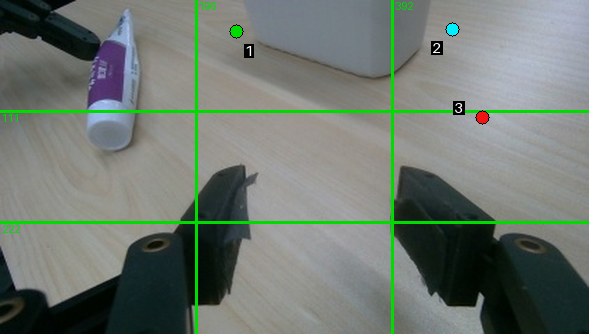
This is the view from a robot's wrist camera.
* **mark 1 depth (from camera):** 304 millimetres
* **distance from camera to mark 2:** 242 millimetres
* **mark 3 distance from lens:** 182 millimetres
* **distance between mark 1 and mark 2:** 197 millimetres
